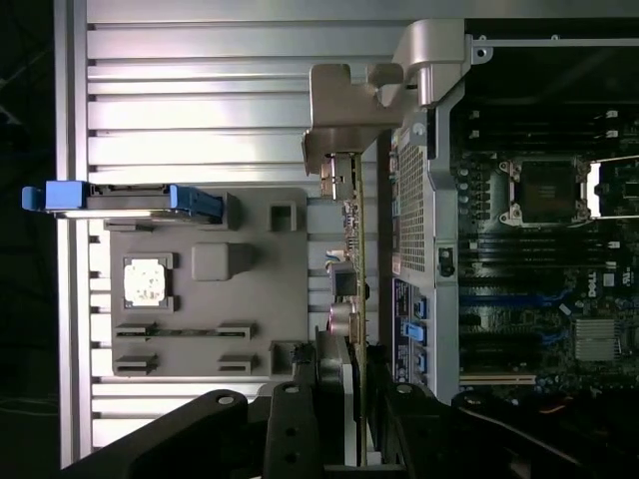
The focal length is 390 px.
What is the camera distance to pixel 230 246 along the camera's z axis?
0.298m

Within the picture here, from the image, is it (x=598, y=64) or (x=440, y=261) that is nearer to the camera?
(x=440, y=261)

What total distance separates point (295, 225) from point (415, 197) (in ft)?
0.419

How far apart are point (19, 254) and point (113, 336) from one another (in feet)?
3.653

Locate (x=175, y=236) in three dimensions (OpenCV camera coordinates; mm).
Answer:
(-157, -9, 431)

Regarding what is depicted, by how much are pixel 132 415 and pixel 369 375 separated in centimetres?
41.7

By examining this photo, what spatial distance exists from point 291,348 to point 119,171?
0.903 feet

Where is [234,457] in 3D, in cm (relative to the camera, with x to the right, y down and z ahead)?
(-2.1, 5.3, 9.8)

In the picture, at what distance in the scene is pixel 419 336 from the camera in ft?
0.975

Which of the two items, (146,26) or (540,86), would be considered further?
(146,26)

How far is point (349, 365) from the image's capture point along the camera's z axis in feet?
0.419

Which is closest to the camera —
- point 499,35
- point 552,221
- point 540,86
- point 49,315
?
point 499,35

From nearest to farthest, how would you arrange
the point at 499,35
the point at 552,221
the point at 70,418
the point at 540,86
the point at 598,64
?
1. the point at 499,35
2. the point at 598,64
3. the point at 540,86
4. the point at 552,221
5. the point at 70,418

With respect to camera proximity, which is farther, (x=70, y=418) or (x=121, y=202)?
(x=70, y=418)

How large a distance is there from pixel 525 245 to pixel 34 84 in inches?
58.06

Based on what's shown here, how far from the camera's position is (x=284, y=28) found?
0.433 m

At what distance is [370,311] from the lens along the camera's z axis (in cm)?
43.4

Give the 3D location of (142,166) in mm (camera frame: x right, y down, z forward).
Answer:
(-199, -88, 441)

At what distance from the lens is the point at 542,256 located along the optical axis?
41.4cm

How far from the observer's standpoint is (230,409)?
95 millimetres

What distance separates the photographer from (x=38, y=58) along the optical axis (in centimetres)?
122.9

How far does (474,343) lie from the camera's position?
0.417 m

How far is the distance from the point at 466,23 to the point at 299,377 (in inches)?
10.37
